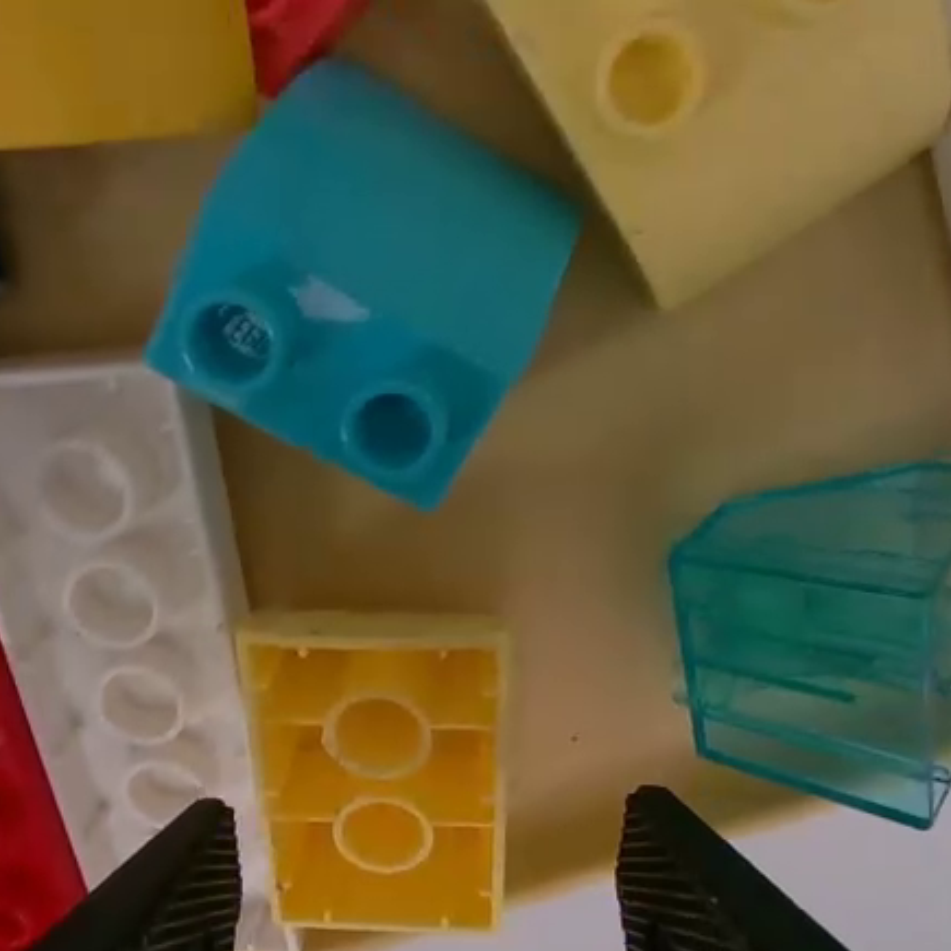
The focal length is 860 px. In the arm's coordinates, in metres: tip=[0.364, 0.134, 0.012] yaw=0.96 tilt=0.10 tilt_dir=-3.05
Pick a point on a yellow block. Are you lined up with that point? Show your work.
Yellow block: at (377, 775)
Spot straight below the gripper: (440, 747)
Error right in the picture ≈ -0.009 m
Error up in the picture ≈ -0.004 m
Picture right, in the arm's axes = (cos(yaw), sin(yaw)) = (cos(0.96), sin(0.96)) = (0.574, 0.819)
Picture up, in the arm's axes = (-sin(yaw), cos(yaw)) = (-0.819, 0.574)
Move = error right · picture right + error up · picture up = -0.009 · (0.574, 0.819) + (-0.004) · (-0.819, 0.574) = (-0.002, -0.010) m
Goal = tip + move = (0.364, 0.134) + (-0.002, -0.010) = (0.362, 0.124) m
Distance to move = √((-0.002)² + (-0.010)²) = 0.010 m
Lined up (within 0.02 m)? 0.010 < 0.02, so yes
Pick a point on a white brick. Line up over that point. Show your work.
White brick: at (114, 593)
Spot straight below the gripper: (440, 747)
Error right in the picture ≈ -0.042 m
Error up in the picture ≈ 0.020 m
Picture right, in the arm's axes = (cos(yaw), sin(yaw)) = (cos(0.96), sin(0.96)) = (0.574, 0.819)
Picture up, in the arm's axes = (-sin(yaw), cos(yaw)) = (-0.819, 0.574)
Move = error right · picture right + error up · picture up = -0.042 · (0.574, 0.819) + 0.020 · (-0.819, 0.574) = (-0.040, -0.023) m
Goal = tip + move = (0.364, 0.134) + (-0.040, -0.023) = (0.324, 0.111) m
Distance to move = √((-0.040)² + (-0.023)²) = 0.046 m
Lined up to begin with (within 0.02 m)? 0.046 ≥ 0.02, so no
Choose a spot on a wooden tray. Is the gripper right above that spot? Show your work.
Wooden tray: at (582, 635)
Spot straight below the gripper: (440, 747)
Error right in the picture ≈ 0.019 m
Error up in the picture ≈ 0.009 m
Picture right, in the arm's axes = (cos(yaw), sin(yaw)) = (cos(0.96), sin(0.96)) = (0.574, 0.819)
Picture up, in the arm's axes = (-sin(yaw), cos(yaw)) = (-0.819, 0.574)
Move = error right · picture right + error up · picture up = 0.019 · (0.574, 0.819) + 0.009 · (-0.819, 0.574) = (0.004, 0.021) m
Goal = tip + move = (0.364, 0.134) + (0.004, 0.021) = (0.368, 0.155) m
Distance to move = √(0.004² + 0.021²) = 0.021 m
Lined up (within 0.02 m)? 0.021 ≥ 0.02, so no
